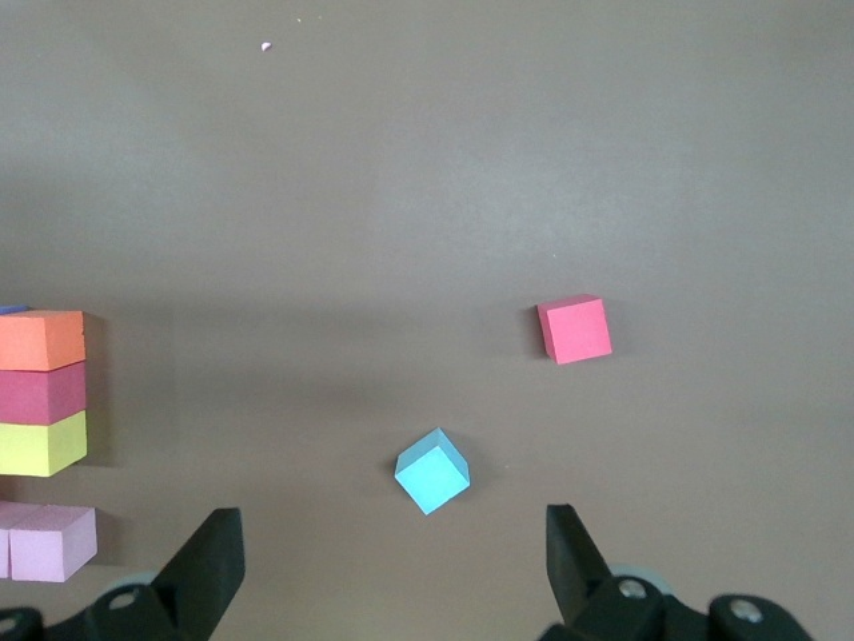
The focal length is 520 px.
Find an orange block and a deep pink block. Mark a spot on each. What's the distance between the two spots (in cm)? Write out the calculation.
Orange block: at (40, 341), depth ~ 55.2 cm
Deep pink block: at (34, 397), depth ~ 56.0 cm
Offset across the image ~ 6.3 cm
Depth offset = 56.0 - 55.2 = 0.8 cm
Straight-line distance = sqrt(offset across the image**2 + depth offset**2) = sqrt(6.3**2 + 0.8**2) = 6.4 cm
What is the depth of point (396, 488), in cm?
63.4
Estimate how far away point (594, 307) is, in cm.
54.1
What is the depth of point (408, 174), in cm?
58.2
